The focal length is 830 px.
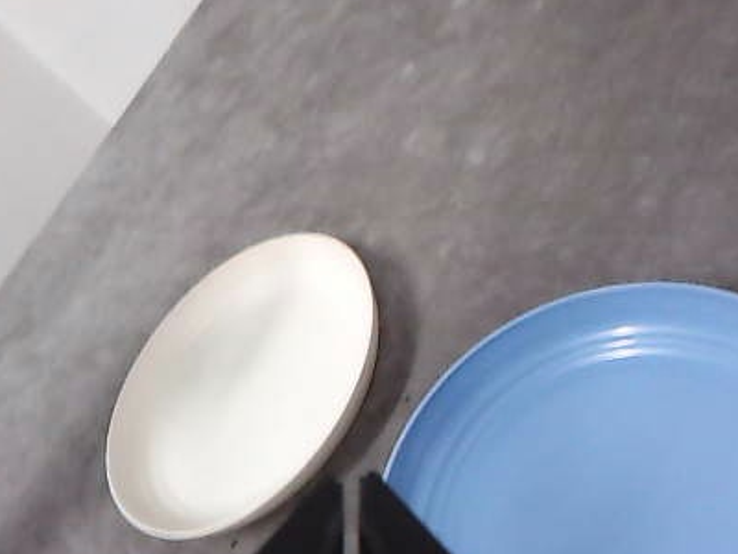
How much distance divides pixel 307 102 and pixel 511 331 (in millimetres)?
357

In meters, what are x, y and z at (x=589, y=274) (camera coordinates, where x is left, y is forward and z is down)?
(-0.108, 0.410, -0.001)

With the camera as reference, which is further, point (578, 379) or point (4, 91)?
point (4, 91)

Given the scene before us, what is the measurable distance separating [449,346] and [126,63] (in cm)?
110.6

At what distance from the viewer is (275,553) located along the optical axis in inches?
3.75

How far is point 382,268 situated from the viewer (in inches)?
19.81

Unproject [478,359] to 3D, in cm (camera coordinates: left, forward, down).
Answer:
(-5.1, 38.6, 3.8)

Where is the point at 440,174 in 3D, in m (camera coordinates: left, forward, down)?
(-0.044, 0.523, -0.064)

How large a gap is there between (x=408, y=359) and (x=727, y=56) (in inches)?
8.97

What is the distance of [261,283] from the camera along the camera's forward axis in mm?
549

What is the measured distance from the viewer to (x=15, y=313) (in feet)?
2.52

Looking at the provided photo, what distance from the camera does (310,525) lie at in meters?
0.10

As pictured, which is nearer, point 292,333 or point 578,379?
point 578,379

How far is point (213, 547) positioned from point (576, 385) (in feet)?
0.72

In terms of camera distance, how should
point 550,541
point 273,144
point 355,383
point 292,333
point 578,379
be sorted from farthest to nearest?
1. point 273,144
2. point 292,333
3. point 355,383
4. point 578,379
5. point 550,541

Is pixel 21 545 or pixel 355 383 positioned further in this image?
pixel 21 545

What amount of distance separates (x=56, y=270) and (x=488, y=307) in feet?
1.59

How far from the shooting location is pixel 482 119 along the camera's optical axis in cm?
53.2

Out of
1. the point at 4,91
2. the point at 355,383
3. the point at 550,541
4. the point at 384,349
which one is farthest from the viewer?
the point at 4,91

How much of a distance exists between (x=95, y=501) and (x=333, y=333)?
19.9 centimetres

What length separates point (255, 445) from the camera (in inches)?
18.47

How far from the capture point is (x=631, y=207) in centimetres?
41.8

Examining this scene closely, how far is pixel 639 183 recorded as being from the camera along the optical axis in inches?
16.70
